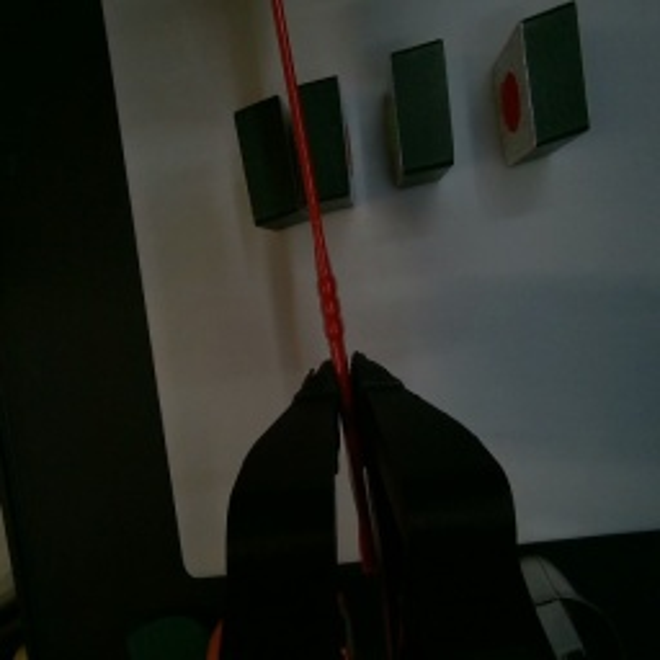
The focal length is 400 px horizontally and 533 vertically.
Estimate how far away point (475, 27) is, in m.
0.17
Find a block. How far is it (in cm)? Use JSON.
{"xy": [540, 73], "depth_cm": 14.6}
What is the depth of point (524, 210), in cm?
18.0
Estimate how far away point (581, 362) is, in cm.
18.4
